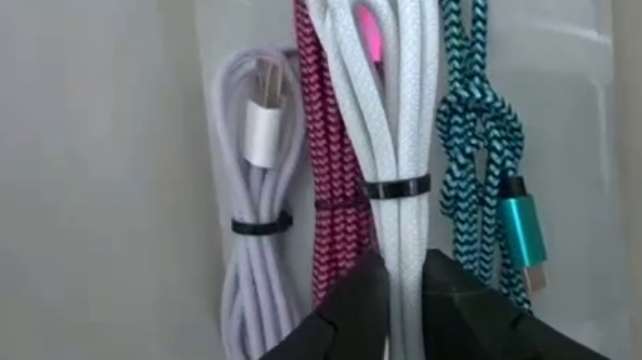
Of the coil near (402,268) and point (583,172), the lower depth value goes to the coil near (402,268).
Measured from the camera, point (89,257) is one hundred twenty millimetres away.
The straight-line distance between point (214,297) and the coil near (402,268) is ninety millimetres.
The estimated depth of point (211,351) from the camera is one hundred fifty-six millimetres.
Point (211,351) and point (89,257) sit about fifty-five millimetres from each other.
